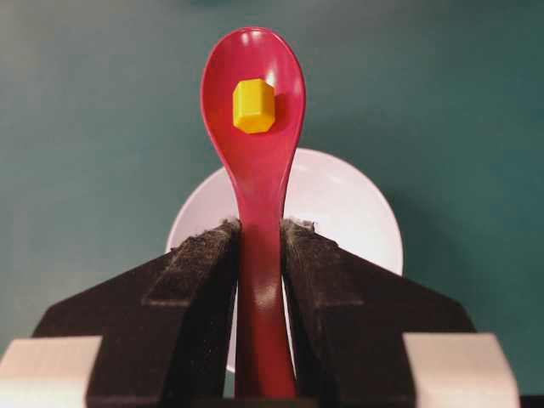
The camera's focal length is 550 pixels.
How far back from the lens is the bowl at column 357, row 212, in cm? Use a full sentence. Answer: From the lens, the bowl at column 357, row 212 is about 37.9 centimeters away.
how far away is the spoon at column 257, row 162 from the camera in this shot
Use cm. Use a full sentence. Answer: The spoon at column 257, row 162 sits 17.2 centimeters from the camera.
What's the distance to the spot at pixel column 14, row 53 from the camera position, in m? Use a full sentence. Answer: The spot at pixel column 14, row 53 has a depth from the camera of 0.543 meters.
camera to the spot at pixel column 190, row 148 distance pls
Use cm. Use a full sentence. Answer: The distance from the camera to the spot at pixel column 190, row 148 is 47.1 centimeters.
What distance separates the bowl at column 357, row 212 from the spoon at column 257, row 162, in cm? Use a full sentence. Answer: Going straight from the bowl at column 357, row 212 to the spoon at column 257, row 162 covers 21.7 centimeters.
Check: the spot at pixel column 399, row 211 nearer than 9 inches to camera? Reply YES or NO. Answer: NO.
